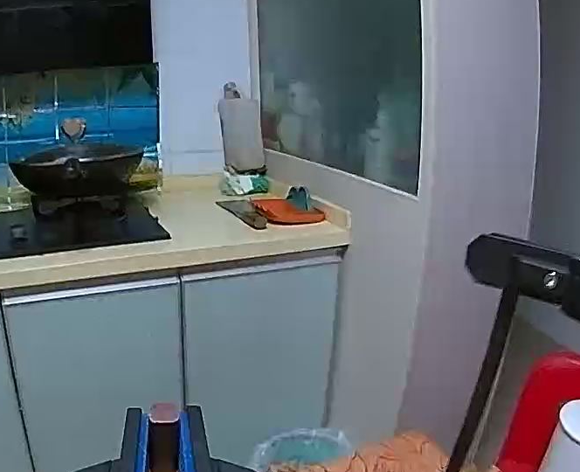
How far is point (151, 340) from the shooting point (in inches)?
42.94

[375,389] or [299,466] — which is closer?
[375,389]

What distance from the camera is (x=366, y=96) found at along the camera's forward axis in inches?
44.24

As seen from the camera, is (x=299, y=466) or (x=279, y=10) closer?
(x=299, y=466)

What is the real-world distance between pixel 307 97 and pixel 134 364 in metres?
0.789

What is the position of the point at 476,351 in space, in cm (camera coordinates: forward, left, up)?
(114.3, -42.8, -24.3)

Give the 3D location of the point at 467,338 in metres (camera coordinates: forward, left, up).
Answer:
(1.116, -0.395, -0.209)

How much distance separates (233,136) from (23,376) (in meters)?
0.910

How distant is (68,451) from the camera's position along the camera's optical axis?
107.3cm

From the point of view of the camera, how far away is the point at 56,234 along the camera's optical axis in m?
1.113

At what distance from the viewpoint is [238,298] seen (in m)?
1.155

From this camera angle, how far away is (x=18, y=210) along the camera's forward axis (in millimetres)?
1262

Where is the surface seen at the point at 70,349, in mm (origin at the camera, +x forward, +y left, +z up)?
(1013, 443, -229)

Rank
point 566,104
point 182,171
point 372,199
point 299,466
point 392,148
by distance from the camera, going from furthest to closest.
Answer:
point 566,104
point 182,171
point 299,466
point 372,199
point 392,148

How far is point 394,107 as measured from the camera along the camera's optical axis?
1.037 meters

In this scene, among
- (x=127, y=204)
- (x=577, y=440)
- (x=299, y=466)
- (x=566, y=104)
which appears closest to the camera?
(x=577, y=440)

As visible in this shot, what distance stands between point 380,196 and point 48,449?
0.915 metres

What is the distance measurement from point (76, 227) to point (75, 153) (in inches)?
7.06

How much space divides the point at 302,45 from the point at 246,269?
61.4cm

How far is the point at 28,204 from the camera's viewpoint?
1323 millimetres

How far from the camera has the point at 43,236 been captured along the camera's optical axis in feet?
3.588

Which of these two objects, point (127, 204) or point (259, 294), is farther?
point (127, 204)

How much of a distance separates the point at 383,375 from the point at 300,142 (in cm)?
64.2
